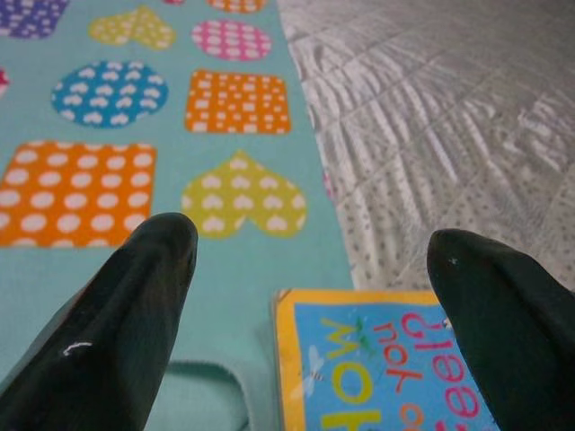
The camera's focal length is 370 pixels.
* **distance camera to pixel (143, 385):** 2.8in
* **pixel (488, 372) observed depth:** 3.0in
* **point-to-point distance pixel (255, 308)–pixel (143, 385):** 9.0in
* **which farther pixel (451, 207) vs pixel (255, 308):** pixel (451, 207)
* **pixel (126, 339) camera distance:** 2.4in
